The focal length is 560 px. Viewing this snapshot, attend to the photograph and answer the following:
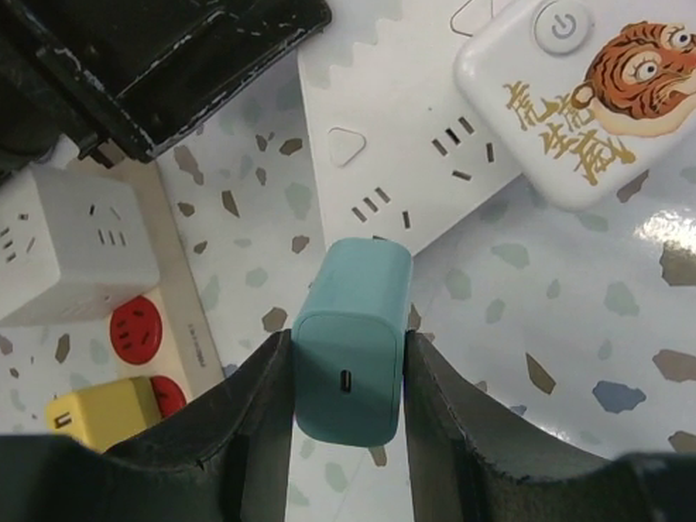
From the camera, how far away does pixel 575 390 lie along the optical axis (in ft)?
0.735

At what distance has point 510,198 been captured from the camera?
241mm

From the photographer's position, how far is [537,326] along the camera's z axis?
232mm

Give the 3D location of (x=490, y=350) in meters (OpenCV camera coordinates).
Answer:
(0.062, 0.039, 0.240)

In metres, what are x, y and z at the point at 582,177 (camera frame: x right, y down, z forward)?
(0.062, -0.022, 0.147)

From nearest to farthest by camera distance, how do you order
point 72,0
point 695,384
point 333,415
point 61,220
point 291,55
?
point 333,415 → point 72,0 → point 695,384 → point 61,220 → point 291,55

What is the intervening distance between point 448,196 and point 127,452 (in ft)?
0.556

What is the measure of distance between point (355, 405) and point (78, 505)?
99 millimetres

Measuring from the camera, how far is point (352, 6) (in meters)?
0.203

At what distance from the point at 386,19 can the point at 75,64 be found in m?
0.107

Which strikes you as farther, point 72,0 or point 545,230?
point 545,230

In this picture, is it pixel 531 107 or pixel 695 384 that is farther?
pixel 695 384

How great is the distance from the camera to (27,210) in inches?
9.78

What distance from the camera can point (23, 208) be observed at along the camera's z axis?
0.818 ft

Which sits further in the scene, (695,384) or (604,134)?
(695,384)

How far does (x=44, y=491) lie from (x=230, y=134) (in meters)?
0.289

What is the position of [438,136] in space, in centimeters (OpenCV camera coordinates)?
(3.4, -4.8, 21.3)

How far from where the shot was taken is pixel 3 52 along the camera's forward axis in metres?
0.182

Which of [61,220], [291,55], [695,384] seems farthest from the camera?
[291,55]

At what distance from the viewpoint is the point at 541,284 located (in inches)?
9.17

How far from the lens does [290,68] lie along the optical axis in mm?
295

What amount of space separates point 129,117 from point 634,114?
15.8cm

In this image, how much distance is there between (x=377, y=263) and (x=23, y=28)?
0.142 m
